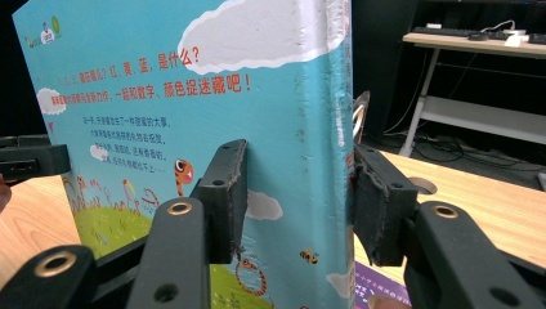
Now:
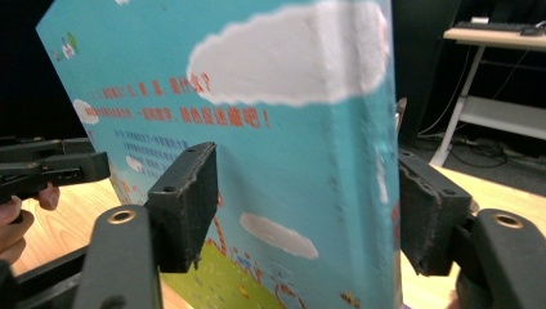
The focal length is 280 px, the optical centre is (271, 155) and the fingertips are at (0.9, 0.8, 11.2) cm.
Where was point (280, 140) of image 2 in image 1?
[257, 101]
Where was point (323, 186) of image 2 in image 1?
[292, 139]
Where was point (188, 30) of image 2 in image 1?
[187, 7]
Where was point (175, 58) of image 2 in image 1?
[168, 35]
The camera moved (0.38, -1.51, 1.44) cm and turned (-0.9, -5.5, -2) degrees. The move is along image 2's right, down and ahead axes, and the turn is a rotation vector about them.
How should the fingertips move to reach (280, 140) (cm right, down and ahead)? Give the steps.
In image 1: (257, 101)
Lens distortion: small
With the camera's turn undone = (257, 101) rotated by (0.9, 5.5, 2) degrees = (286, 96)
Disparity in y = 96 - 140 = -44 px
Pixels from centre = 96 - 155 = -59 px
Depth = (focal length * move down - pixels from centre * move ahead) / disparity = (280 * (-1.51) - (-59) * 1.44) / (-44) = (-422.8 - (-84.96)) / (-44) = -337.84 / (-44) = 7.7 cm
Right of the camera = (x - centre x) * depth / focal length = (280 - 271) * 7.7 / 280 = 0.2 cm
Down from the camera = (y - centre y) * depth / focal length = (140 - 155) * 7.7 / 280 = -0.4 cm
From the fingertips = (right, down, depth) - fingertips = (0.2, -0.4, 7.7) - (0.9, 0.8, 11.2) = (-0.7, -1.2, -3.5) cm
Would closing now pinch that exact spot? no
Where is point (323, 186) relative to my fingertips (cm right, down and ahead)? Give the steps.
In image 1: (292, 139)
Lens distortion: small
With the camera's turn undone = (292, 139) rotated by (0.9, 5.5, 2) degrees = (320, 136)
Disparity in y = 136 - 186 = -50 px
Pixels from centre = 136 - 155 = -19 px
Depth = (focal length * move down - pixels from centre * move ahead) / disparity = (280 * (-1.51) - (-19) * 1.44) / (-50) = (-422.8 - (-27.36)) / (-50) = -395.44 / (-50) = 7.9 cm
Right of the camera = (x - centre x) * depth / focal length = (323 - 271) * 7.9 / 280 = 1.5 cm
Down from the camera = (y - centre y) * depth / focal length = (186 - 155) * 7.9 / 280 = 0.9 cm
From the fingertips = (right, down, depth) - fingertips = (1.5, 0.9, 7.9) - (0.9, 0.8, 11.2) = (0.6, 0.1, -3.3) cm
Would closing now pinch that exact spot? maybe
